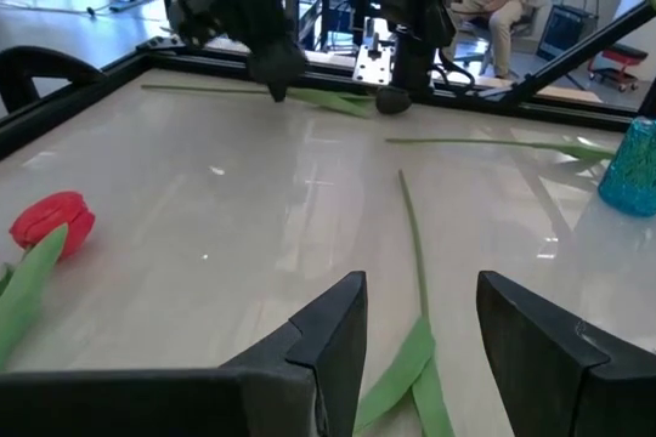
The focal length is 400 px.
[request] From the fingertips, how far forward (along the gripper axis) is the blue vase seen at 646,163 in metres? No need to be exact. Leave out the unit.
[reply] 0.27
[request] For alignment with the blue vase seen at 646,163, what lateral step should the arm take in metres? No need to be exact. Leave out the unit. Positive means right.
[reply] 0.23
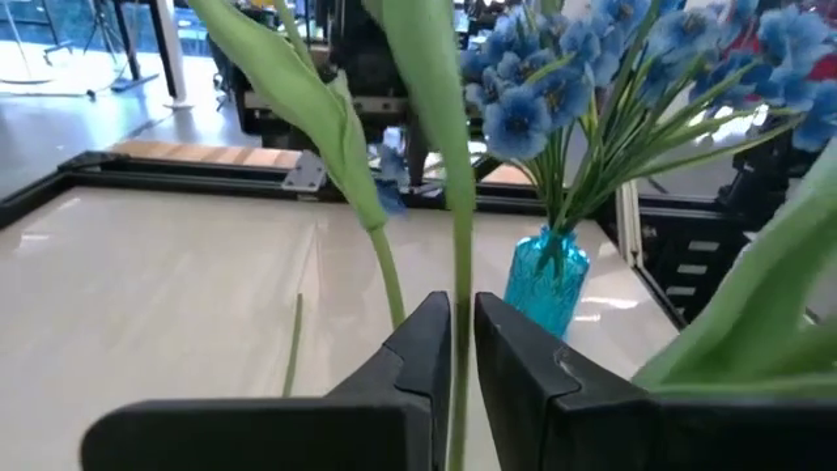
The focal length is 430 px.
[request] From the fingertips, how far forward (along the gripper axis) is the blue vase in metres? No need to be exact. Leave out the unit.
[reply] 0.23
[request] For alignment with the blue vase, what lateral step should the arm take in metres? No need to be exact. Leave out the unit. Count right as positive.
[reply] 0.10
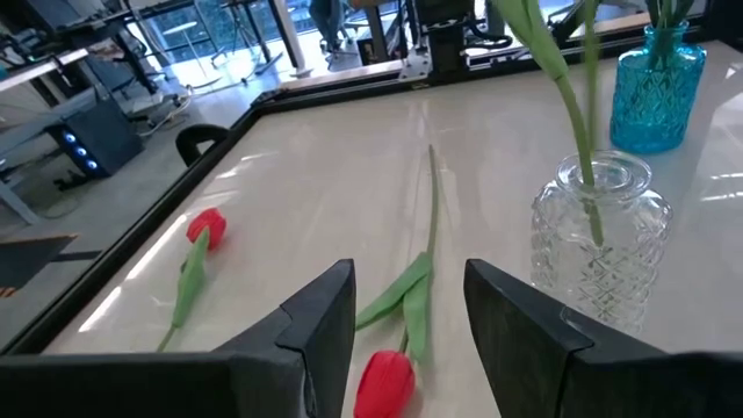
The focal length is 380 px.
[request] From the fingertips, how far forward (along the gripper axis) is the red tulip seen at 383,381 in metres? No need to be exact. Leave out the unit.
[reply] 0.08
